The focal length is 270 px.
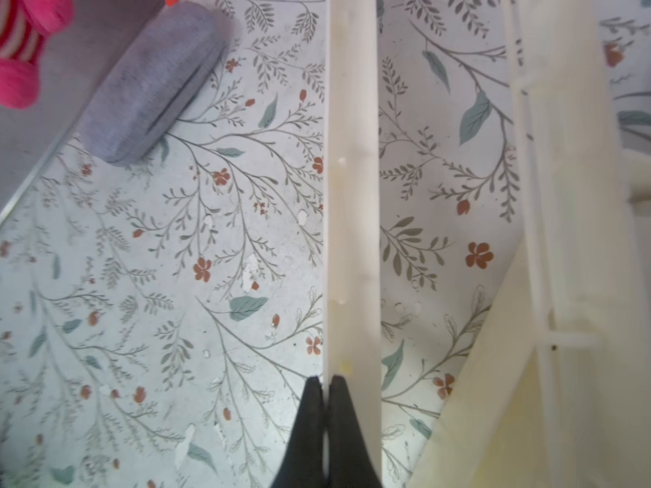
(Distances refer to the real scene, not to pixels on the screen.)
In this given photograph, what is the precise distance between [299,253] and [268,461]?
134 mm

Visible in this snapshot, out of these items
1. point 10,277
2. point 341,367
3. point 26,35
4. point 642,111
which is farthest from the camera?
point 10,277

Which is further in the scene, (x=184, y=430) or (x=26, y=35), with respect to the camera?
(x=26, y=35)

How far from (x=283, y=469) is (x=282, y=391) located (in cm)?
14.4

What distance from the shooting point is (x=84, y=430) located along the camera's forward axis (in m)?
0.23

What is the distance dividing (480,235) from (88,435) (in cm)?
33.8

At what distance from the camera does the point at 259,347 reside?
20.4cm

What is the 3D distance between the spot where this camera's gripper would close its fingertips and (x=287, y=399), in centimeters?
11.2

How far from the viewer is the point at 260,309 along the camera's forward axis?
0.21m

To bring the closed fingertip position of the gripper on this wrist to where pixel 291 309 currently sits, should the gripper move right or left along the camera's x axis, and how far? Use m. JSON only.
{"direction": "left", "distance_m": 0.026}

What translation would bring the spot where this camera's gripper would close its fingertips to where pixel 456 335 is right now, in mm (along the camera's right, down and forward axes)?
(82, 5, 77)

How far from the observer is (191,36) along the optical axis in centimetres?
23.4

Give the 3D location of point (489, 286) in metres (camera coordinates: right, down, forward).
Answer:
(0.104, 0.025, 0.173)

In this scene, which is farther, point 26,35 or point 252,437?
point 26,35

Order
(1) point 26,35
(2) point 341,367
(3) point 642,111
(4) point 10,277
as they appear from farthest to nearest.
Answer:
(4) point 10,277, (1) point 26,35, (3) point 642,111, (2) point 341,367

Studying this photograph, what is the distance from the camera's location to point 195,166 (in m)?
0.25

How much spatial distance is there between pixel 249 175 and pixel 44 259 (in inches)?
9.18

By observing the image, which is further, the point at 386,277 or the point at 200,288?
the point at 200,288

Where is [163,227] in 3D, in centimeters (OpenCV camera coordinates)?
(-14.5, -1.4, 24.5)

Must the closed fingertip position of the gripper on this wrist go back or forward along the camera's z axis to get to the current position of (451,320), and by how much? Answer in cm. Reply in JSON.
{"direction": "forward", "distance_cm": 7.9}

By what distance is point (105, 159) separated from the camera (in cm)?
24.2

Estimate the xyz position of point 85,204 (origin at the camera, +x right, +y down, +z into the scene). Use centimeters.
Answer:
(-24.2, -3.7, 27.5)

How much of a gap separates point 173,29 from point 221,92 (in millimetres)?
58

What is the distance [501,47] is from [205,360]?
310 millimetres

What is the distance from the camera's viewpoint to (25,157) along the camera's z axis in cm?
31.3

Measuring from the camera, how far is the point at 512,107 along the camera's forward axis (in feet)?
0.61

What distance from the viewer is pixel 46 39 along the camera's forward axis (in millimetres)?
253
